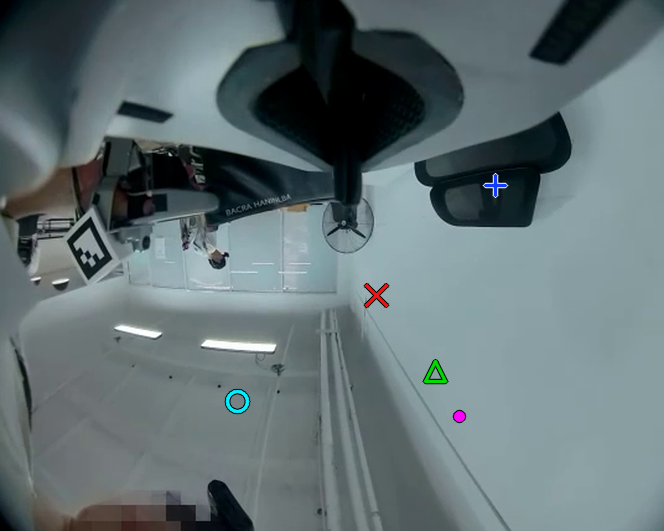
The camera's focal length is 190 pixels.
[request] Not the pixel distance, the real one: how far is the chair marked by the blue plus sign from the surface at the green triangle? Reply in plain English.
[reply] Going straight from the chair marked by the blue plus sign to the surface at the green triangle covers 95 centimeters.
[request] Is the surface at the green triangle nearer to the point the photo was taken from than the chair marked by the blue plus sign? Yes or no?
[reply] no
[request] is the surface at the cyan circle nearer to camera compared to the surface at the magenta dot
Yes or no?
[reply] no
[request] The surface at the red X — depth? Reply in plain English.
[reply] The distance between the camera and the surface at the red X comes out to 206 centimeters.
